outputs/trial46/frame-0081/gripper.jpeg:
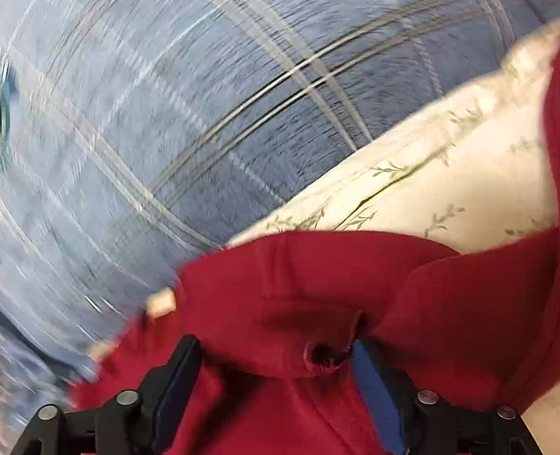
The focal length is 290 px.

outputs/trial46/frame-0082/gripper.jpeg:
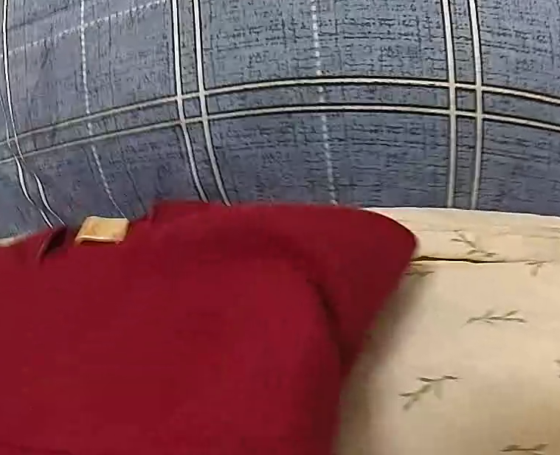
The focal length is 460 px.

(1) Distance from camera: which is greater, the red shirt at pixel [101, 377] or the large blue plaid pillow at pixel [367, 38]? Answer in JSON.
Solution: {"result": "large blue plaid pillow"}
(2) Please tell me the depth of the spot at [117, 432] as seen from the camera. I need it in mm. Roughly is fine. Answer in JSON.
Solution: {"result_mm": 148}
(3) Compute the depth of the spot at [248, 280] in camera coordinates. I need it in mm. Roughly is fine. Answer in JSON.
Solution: {"result_mm": 192}
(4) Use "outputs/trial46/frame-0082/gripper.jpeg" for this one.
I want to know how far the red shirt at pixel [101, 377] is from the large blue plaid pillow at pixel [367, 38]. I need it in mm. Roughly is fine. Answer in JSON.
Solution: {"result_mm": 214}
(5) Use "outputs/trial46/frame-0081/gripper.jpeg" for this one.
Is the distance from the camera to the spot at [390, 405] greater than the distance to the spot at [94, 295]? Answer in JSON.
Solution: {"result": false}
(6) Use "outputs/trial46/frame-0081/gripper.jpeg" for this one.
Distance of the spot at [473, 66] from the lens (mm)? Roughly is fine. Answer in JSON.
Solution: {"result_mm": 135}
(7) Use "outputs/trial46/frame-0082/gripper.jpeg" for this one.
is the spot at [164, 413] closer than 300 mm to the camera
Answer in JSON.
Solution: {"result": true}
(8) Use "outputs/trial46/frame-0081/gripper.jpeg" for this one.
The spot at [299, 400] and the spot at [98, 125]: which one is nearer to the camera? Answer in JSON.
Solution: {"result": "spot at [299, 400]"}
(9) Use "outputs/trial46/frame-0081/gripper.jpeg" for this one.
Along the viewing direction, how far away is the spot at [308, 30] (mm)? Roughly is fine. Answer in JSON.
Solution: {"result_mm": 135}
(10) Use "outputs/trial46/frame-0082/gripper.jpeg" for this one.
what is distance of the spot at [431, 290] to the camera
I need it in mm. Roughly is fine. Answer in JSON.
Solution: {"result_mm": 207}
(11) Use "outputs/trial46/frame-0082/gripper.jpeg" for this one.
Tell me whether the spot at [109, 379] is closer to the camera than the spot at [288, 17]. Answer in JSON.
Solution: {"result": true}
